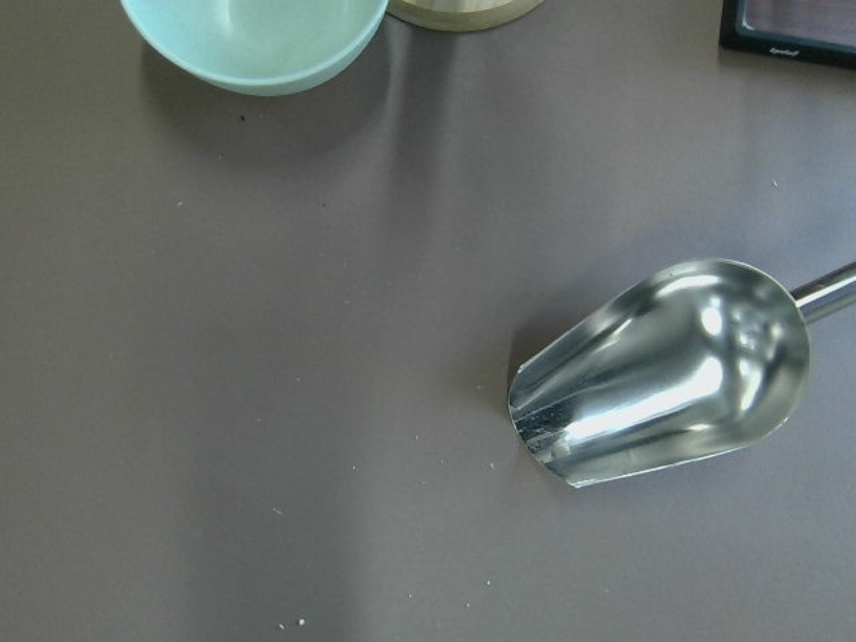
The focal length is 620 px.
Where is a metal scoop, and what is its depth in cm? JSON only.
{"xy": [669, 375], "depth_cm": 31.6}
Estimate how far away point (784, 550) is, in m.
0.340
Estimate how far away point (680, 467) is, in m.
0.340
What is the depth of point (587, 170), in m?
0.345
